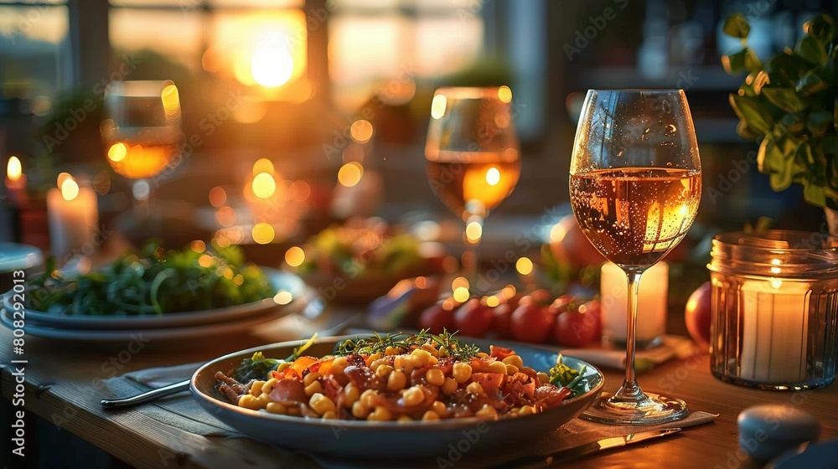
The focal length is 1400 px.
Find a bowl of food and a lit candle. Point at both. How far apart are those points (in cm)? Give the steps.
Bowl of food: pixel (395, 395), depth ~ 85.3 cm
Lit candle: pixel (773, 331), depth ~ 101.5 cm
Offset in the image plane ~ 27.3 cm
Depth offset = 101.5 - 85.3 = 16.2 cm
Total distance = sqrt(offset in the image plane**2 + depth offset**2) = sqrt(27.3**2 + 16.2**2) = 31.7 cm
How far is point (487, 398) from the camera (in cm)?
85.6
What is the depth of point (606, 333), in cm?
117.8
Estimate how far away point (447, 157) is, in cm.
133.0
